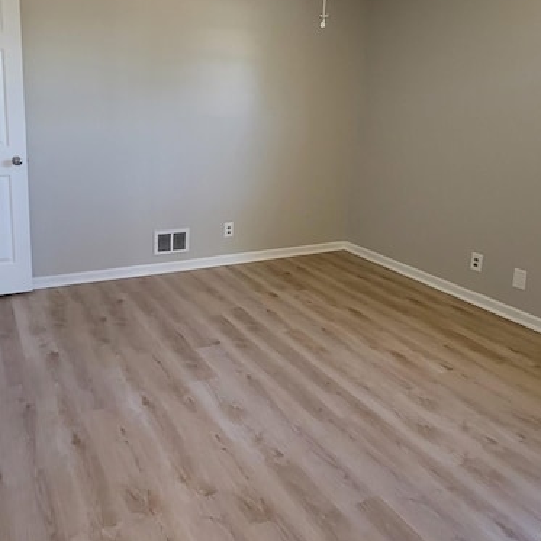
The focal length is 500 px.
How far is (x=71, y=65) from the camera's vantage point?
3.23 metres

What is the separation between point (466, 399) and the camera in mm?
2763

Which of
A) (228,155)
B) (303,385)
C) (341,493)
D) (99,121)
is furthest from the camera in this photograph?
(228,155)

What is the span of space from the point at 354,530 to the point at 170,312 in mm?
1843

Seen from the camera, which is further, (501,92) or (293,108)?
(293,108)

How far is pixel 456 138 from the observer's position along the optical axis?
153 inches

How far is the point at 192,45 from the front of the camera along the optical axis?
12.0 feet

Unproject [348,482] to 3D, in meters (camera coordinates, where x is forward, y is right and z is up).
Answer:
(2.11, 0.28, -0.80)

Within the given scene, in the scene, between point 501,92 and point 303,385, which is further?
point 501,92

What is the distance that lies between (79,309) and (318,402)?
1690 mm

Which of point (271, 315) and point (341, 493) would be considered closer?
point (341, 493)

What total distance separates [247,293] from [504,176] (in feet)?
6.39

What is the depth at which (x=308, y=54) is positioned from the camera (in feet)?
13.9

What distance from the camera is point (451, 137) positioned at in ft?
12.9

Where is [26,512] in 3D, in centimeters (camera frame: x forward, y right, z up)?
(175, -85, -84)

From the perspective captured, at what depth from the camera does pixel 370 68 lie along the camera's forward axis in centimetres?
452

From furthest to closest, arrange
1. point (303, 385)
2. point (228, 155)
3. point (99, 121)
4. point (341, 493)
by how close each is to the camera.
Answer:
1. point (228, 155)
2. point (99, 121)
3. point (303, 385)
4. point (341, 493)

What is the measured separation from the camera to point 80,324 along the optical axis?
10.1 feet

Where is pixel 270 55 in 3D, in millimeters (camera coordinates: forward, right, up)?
(4058, -5, 1804)

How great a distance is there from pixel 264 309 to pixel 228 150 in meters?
1.42

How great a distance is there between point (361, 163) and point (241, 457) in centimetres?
329

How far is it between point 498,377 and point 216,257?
224 cm

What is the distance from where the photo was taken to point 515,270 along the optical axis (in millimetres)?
3678
